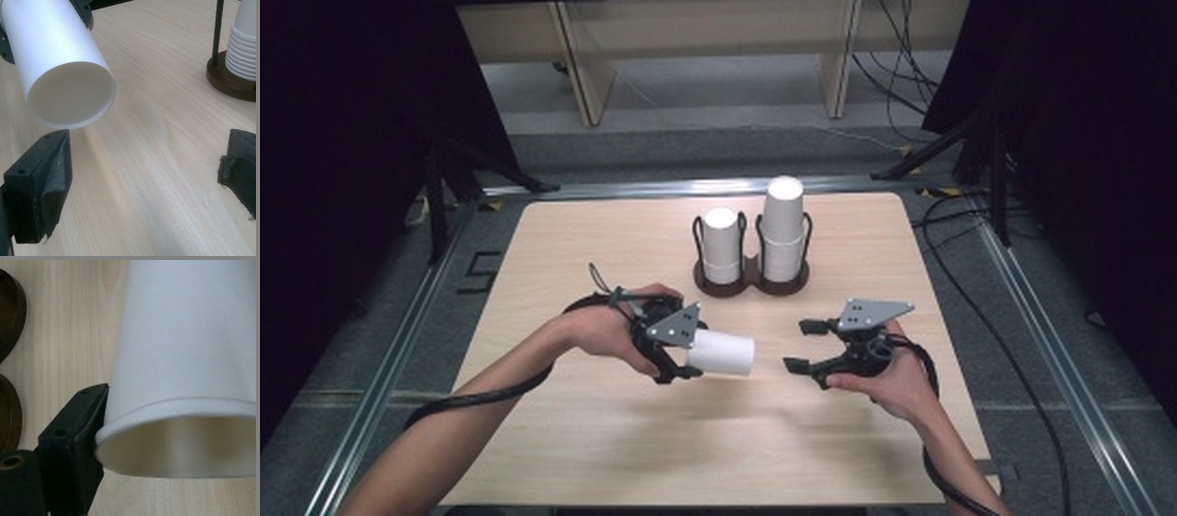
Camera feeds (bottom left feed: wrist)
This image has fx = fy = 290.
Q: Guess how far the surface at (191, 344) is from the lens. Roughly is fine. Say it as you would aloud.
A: Six centimetres.
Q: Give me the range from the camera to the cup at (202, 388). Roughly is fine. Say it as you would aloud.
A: Six centimetres.
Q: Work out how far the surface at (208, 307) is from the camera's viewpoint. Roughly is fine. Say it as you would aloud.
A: Seven centimetres.
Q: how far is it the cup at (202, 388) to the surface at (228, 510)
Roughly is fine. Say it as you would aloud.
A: Fourteen centimetres.
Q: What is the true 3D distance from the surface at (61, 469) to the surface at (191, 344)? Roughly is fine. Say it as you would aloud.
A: Four centimetres.
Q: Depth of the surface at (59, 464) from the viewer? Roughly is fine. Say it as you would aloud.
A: Seven centimetres.
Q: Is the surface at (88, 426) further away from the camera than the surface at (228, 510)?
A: No.
